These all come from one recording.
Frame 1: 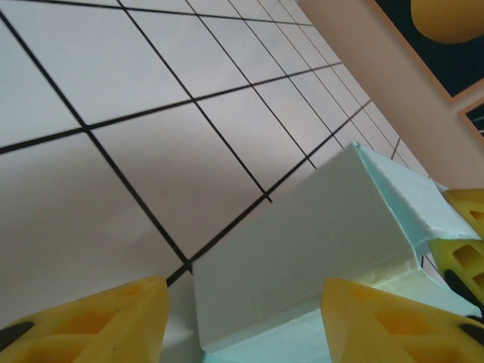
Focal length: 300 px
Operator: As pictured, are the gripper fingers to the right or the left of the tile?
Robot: right
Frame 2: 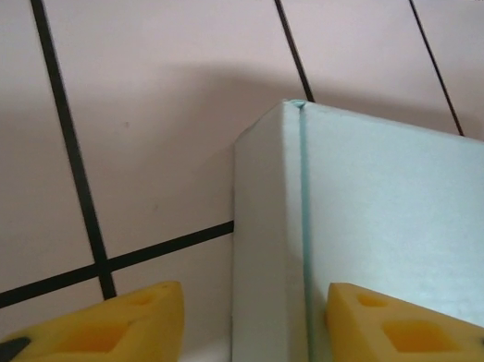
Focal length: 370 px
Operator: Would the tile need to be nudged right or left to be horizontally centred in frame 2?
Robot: right
